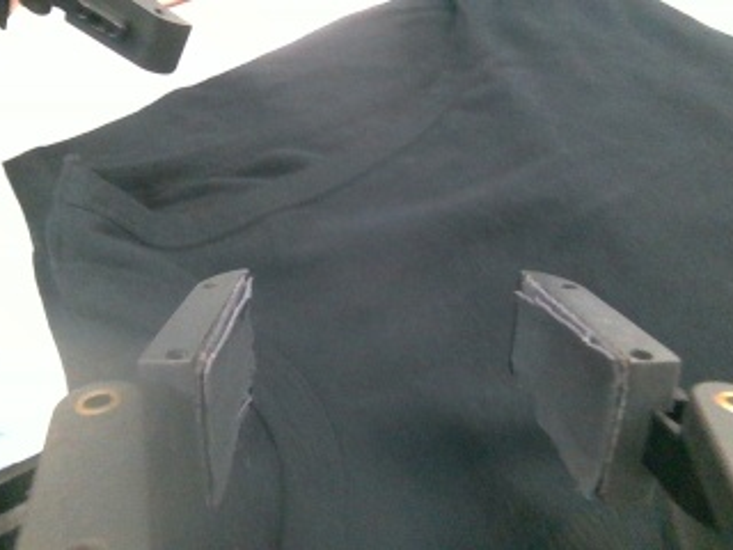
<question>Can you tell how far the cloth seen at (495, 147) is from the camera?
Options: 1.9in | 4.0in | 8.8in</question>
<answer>8.8in</answer>
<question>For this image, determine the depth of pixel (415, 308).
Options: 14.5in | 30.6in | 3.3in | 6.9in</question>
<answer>6.9in</answer>
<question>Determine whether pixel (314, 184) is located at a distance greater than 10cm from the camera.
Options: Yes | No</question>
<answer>Yes</answer>
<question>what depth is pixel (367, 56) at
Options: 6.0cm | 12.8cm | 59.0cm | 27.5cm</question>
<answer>27.5cm</answer>
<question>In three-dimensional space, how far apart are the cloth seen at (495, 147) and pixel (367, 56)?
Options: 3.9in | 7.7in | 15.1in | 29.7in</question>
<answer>3.9in</answer>
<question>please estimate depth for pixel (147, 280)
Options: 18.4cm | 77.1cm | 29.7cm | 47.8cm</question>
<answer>18.4cm</answer>
